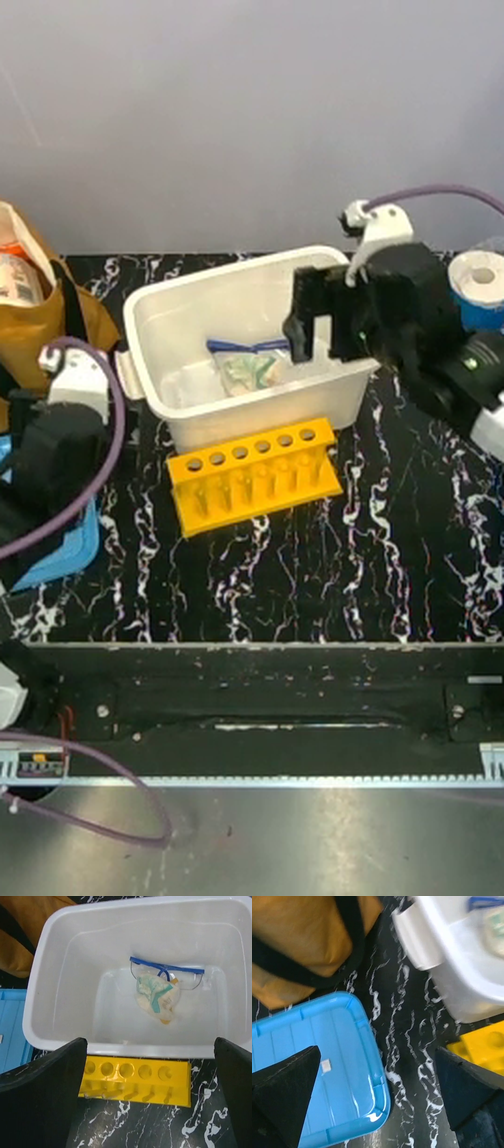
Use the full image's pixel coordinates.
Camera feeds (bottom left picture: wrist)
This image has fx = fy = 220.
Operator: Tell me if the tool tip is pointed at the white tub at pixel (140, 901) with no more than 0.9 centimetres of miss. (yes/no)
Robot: no
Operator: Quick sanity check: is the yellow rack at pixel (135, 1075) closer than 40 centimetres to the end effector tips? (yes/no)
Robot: yes
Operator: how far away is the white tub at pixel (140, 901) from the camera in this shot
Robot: The white tub at pixel (140, 901) sits about 32.8 centimetres away.
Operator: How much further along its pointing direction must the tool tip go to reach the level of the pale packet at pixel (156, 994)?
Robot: Around 21.6 centimetres forward.
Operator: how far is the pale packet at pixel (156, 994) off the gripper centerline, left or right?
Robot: Roughly 0.7 centimetres right.
